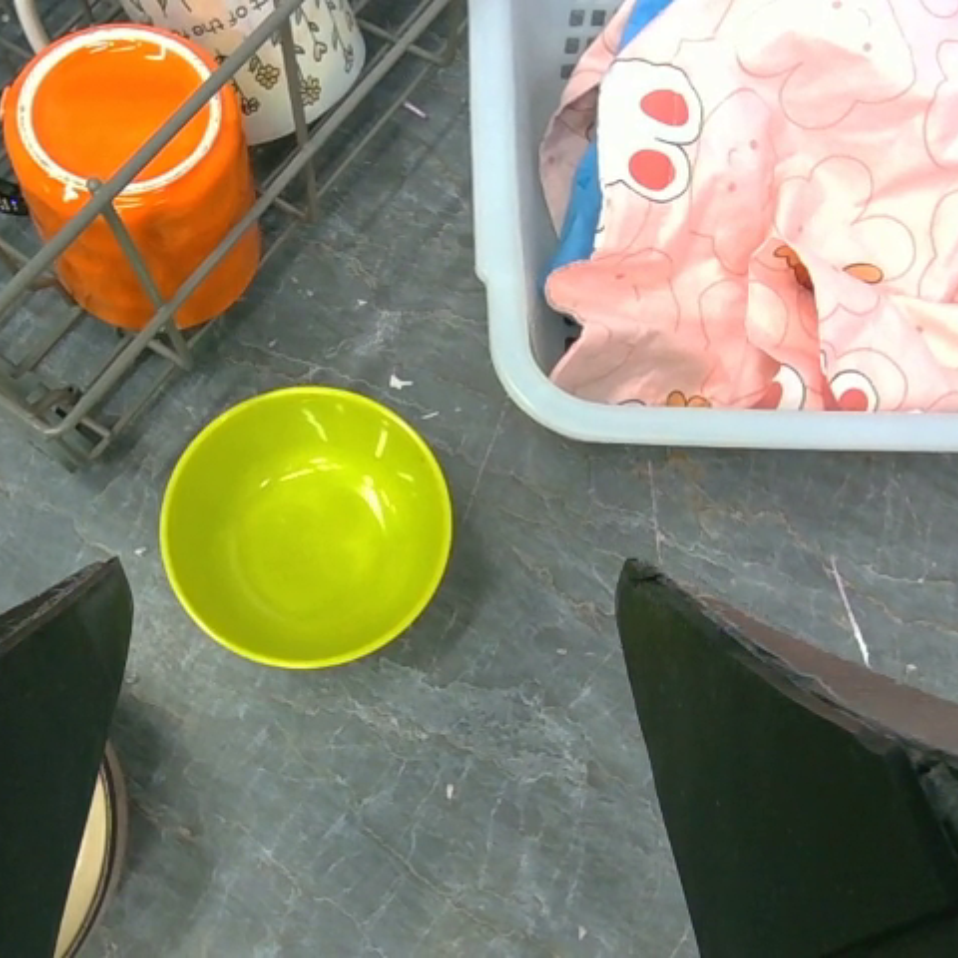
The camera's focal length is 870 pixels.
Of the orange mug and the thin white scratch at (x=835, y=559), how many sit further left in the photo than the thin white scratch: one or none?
One
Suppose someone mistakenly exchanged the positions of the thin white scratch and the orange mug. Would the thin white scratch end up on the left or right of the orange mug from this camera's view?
Left
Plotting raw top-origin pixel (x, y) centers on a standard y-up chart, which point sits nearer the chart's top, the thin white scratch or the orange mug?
The thin white scratch
